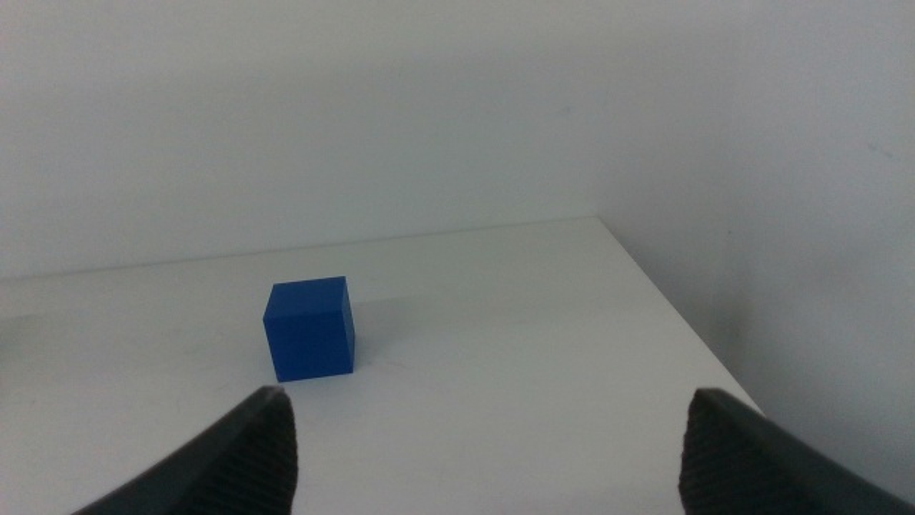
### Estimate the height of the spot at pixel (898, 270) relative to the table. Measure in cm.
It's 4.1 cm up.

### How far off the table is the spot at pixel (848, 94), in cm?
Its height is 14.6 cm.

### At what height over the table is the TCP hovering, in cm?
I'd estimate 17.6 cm.

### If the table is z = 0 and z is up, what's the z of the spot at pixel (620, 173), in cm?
It's 4.7 cm up.

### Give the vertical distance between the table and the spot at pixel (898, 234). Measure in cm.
Its height is 6.5 cm.

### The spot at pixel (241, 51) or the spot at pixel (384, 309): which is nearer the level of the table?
The spot at pixel (384, 309) is lower.

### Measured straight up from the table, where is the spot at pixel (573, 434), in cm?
It's 0.0 cm up.

